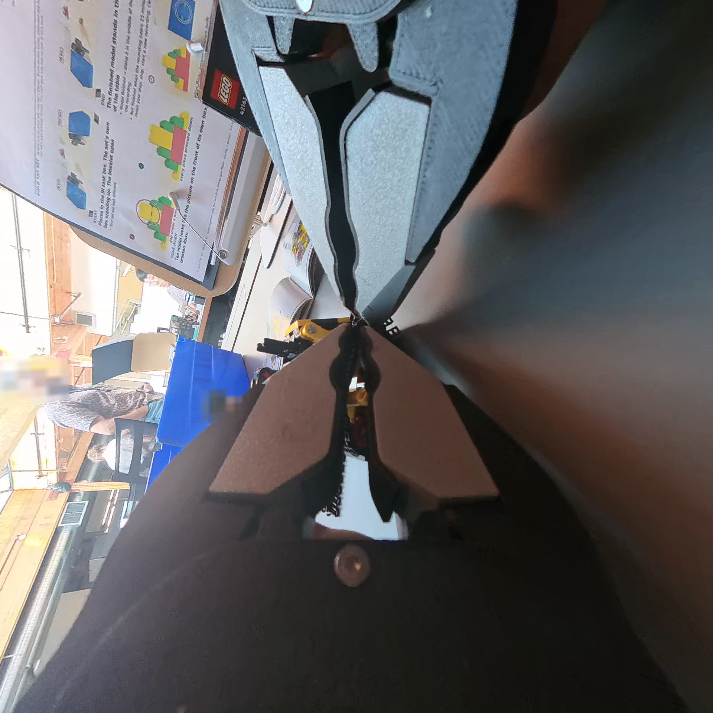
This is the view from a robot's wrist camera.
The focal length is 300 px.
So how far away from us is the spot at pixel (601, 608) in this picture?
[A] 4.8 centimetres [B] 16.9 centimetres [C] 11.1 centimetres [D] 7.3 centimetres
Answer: [A]
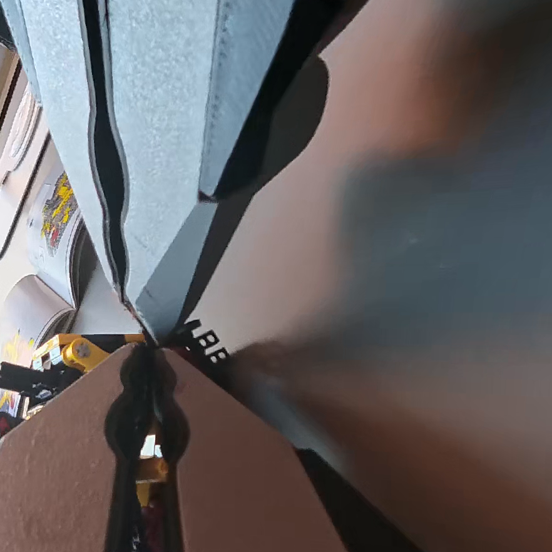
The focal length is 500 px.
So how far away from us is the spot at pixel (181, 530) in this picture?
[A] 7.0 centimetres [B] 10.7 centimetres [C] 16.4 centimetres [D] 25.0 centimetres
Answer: [A]
